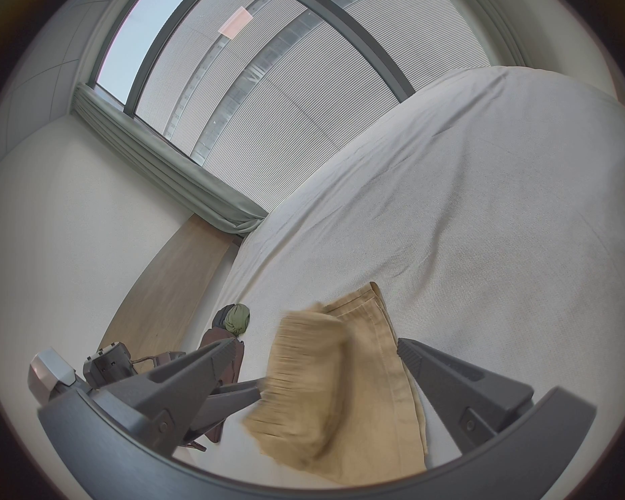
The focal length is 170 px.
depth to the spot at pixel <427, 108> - 473 millimeters
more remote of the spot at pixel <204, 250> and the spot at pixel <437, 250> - The spot at pixel <204, 250>
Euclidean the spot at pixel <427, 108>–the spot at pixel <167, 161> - 1565 millimeters
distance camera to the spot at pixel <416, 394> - 130 millimeters
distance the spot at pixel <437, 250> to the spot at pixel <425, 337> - 118 millimeters
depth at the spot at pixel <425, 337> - 161 millimeters
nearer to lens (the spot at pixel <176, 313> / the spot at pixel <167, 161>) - The spot at pixel <176, 313>
